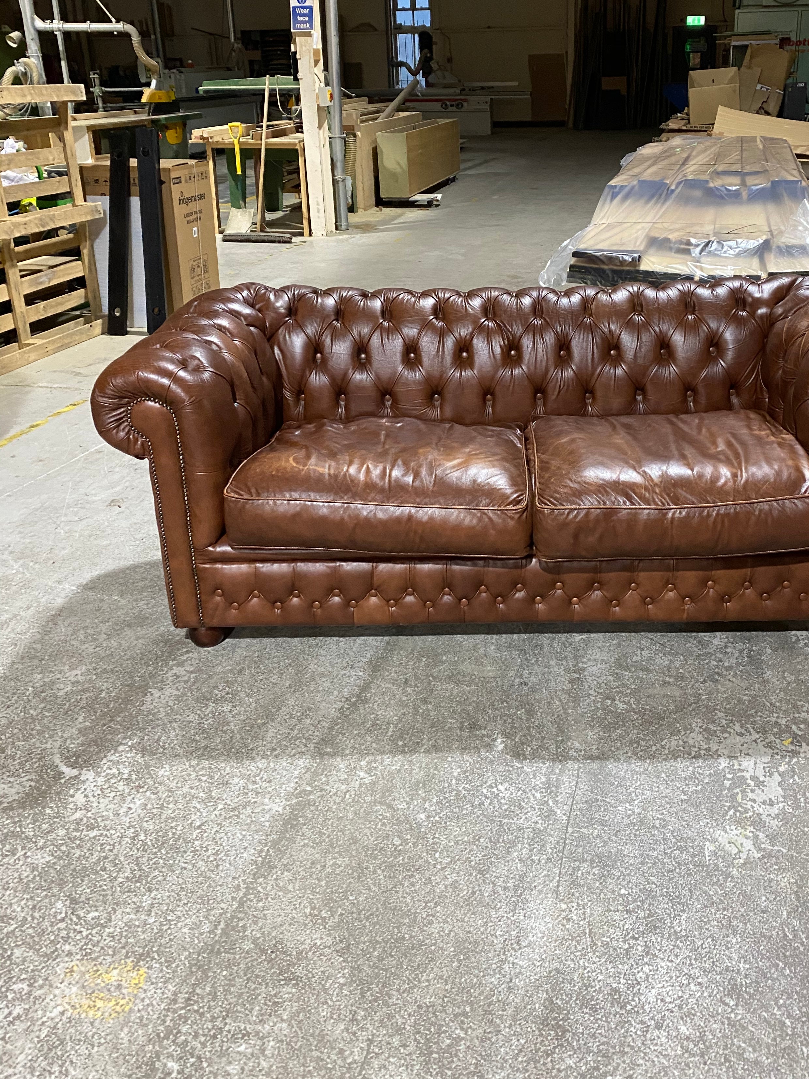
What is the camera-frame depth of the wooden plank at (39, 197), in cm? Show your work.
Edges: (5, 198), (71, 194)
Real size across the view ≈ 31.5 cm
Apparent size = √((71 − 5)² + (198 − 194)²) = 66 px
Focal length ≈ 930 px
Distance = focal length × real size / apparent size = 930 × 31.5 / 66 = 443.9 cm
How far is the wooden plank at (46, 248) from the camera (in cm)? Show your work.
Edges: (12, 253), (80, 244)
Real size across the view ≈ 35.5 cm
Apparent size = √((80 − 12)² + (253 − 244)²) = 69 px
Distance = focal length × real size / apparent size = 930 × 35.5 / 69 = 478.5 cm
